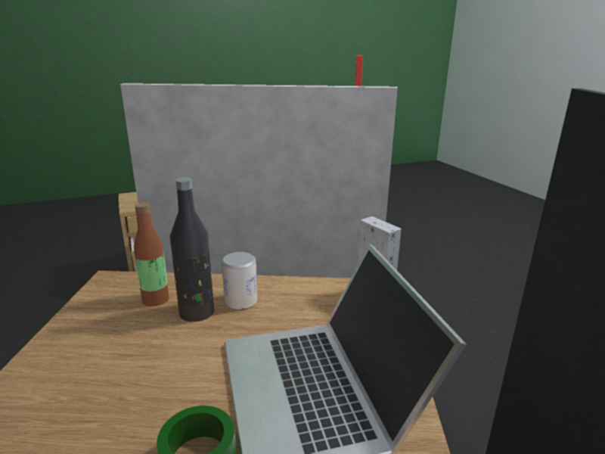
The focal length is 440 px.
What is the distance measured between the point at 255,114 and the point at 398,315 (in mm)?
786

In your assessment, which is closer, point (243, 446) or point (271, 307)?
point (243, 446)

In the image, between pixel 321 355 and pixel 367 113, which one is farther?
pixel 367 113

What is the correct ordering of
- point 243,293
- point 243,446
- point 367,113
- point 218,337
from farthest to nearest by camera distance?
point 367,113
point 243,293
point 218,337
point 243,446

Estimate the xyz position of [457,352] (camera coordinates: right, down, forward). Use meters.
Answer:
(0.204, 0.165, 0.581)

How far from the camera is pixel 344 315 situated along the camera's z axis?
0.852 m

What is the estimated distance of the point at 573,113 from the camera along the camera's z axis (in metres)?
0.911

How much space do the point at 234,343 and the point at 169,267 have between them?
715 millimetres

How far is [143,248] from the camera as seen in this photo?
92.8 centimetres

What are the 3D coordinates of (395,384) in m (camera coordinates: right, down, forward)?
(0.141, 0.236, 0.663)

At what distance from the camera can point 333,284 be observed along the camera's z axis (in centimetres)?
107.6

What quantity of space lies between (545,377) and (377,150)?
72.0 centimetres

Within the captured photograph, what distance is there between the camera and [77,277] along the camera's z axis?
7.837 ft

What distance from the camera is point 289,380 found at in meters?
0.752

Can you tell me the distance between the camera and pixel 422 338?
2.112 feet

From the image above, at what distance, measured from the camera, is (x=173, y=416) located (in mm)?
635

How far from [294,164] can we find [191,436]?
84.7 centimetres
